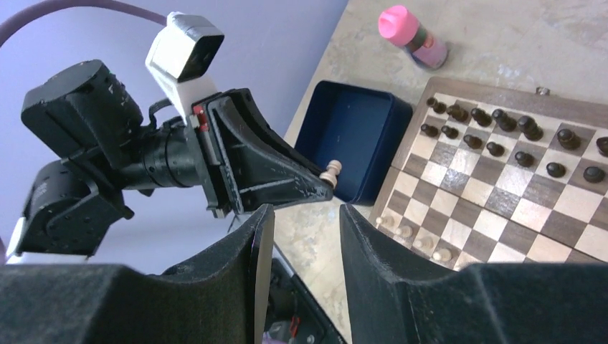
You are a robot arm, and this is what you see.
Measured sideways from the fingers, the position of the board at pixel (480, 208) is 0.209 m right.
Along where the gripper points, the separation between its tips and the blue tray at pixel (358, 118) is 0.357 m.
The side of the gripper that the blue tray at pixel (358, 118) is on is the right.
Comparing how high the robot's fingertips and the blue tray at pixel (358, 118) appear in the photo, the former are lower.
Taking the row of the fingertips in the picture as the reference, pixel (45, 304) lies below it.
